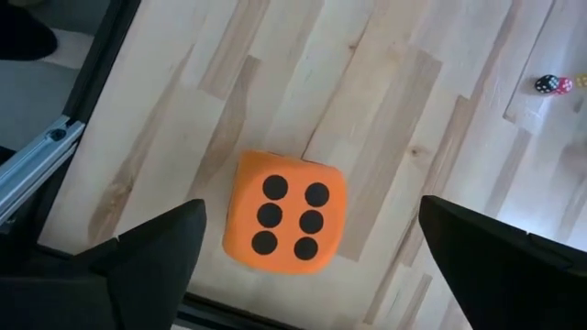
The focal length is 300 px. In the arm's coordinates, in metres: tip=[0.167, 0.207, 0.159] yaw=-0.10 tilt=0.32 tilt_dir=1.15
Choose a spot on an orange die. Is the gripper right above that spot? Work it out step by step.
Orange die: pixel (288, 201)
Going straight down, the gripper lands at: (293, 183)
Gap right in the picture ≈ -0.004 m
Gap up in the picture ≈ -0.012 m
Picture right, in the arm's axes = (cos(yaw), sin(yaw)) = (cos(-0.10), sin(-0.10)) = (0.995, -0.100)
Picture up, in the arm's axes = (-sin(yaw), cos(yaw)) = (0.100, 0.995)
Move = gap right × picture right + gap up × picture up = -0.004 × (0.995, -0.100) + (-0.012) × (0.100, 0.995) = (-0.005, -0.012) m
Target = tip + move = (0.167, 0.207) + (-0.005, -0.012) = (0.162, 0.195) m
Distance to move = √((-0.005)² + (-0.012)²) = 0.013 m
Lined up (within 0.02 m)? 0.013 < 0.02, so yes
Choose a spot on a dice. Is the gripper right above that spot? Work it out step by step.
Dice: pixel (547, 83)
Going straight down, the gripper lands at: (293, 183)
Gap right in the picture ≈ 0.275 m
Gap up in the picture ≈ 0.091 m
Picture right, in the arm's axes = (cos(yaw), sin(yaw)) = (cos(-0.10), sin(-0.10)) = (0.995, -0.100)
Picture up, in the arm's axes = (-sin(yaw), cos(yaw)) = (0.100, 0.995)
Move = gap right × picture right + gap up × picture up = 0.275 × (0.995, -0.100) + 0.091 × (0.100, 0.995) = (0.283, 0.063) m
Target = tip + move = (0.167, 0.207) + (0.283, 0.063) = (0.450, 0.270) m
Distance to move = √(0.283² + 0.063²) = 0.290 m
Lined up (within 0.02 m)? 0.290 ≥ 0.02, so no
